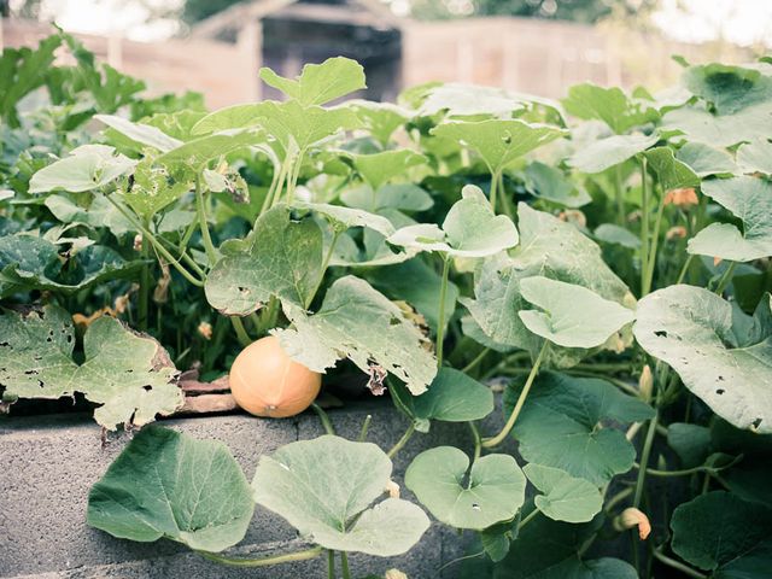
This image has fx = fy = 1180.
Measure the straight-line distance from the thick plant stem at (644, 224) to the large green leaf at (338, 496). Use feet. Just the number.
2.6
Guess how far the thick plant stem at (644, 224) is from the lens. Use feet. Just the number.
6.7
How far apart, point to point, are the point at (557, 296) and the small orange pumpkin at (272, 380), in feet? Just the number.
1.5
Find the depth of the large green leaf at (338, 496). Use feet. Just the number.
5.2
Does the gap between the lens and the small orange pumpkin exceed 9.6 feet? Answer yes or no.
No
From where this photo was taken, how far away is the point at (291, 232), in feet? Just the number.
5.8
